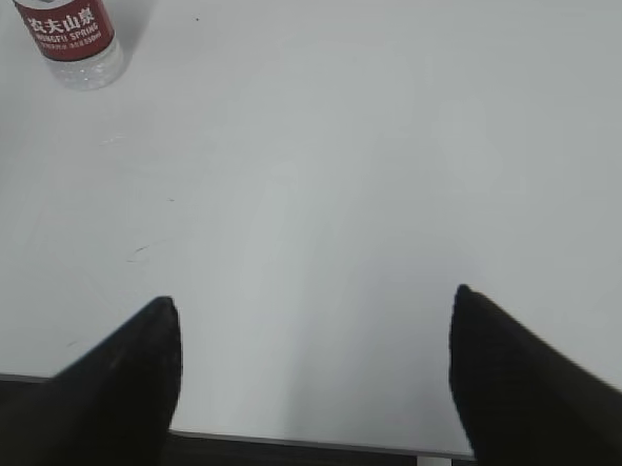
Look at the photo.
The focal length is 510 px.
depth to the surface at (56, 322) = 0.35 m
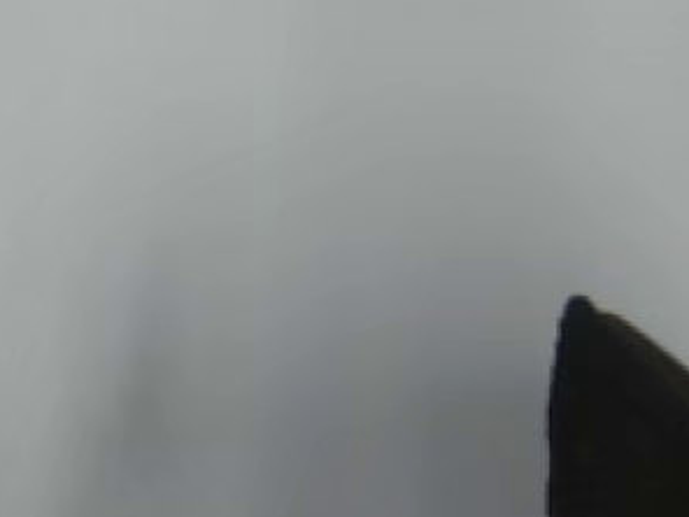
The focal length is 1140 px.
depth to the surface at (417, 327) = 0.22 m
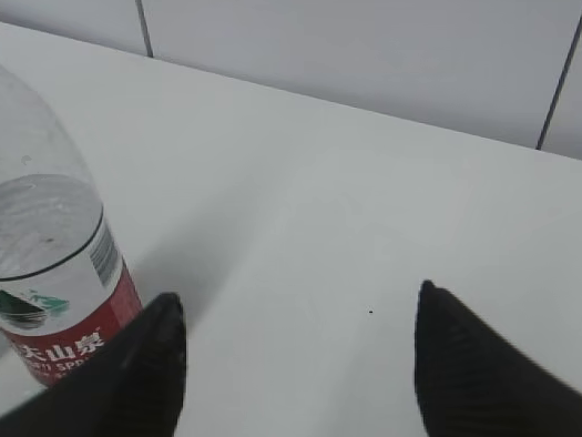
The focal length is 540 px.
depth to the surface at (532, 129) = 0.46 m
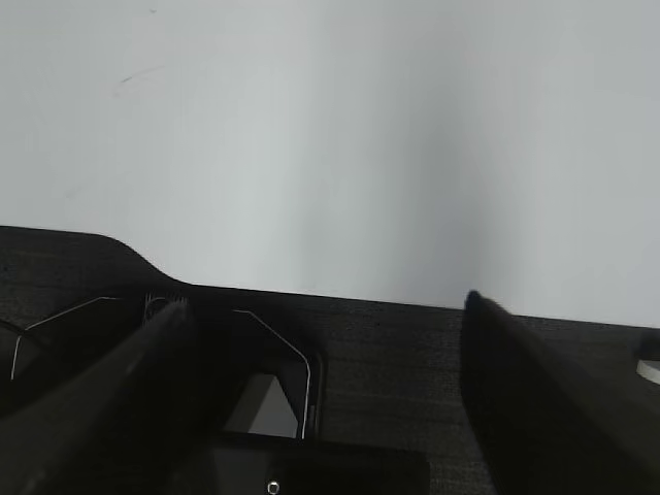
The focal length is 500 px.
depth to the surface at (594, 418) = 0.07 m
